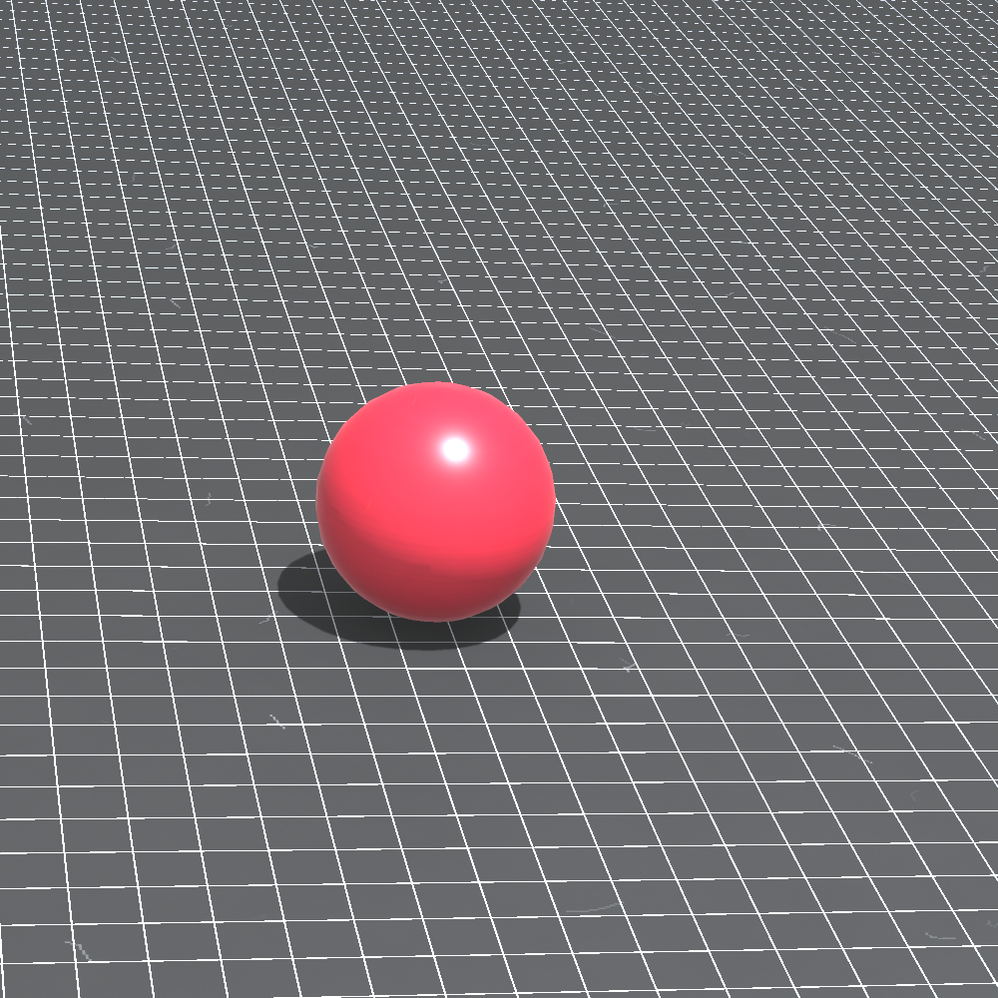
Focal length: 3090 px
The ball near column 435, row 502 lies at roughly 69.7 cm from the camera.
Measured from the camera, the spot at pixel column 541, row 454 is 71.8 cm away.
Looking through the camera, the spot at pixel column 865, row 602 is about 76.4 cm away.
The z-distance from the camera to the spot at pixel column 333, row 457 is 71.3 cm.
The distance from the spot at pixel column 333, row 457 to the ball near column 435, row 502 is 3.1 cm.
The spot at pixel column 586, row 368 sits 89.8 cm from the camera.
The range from the camera to the spot at pixel column 492, row 583 is 70.9 cm.
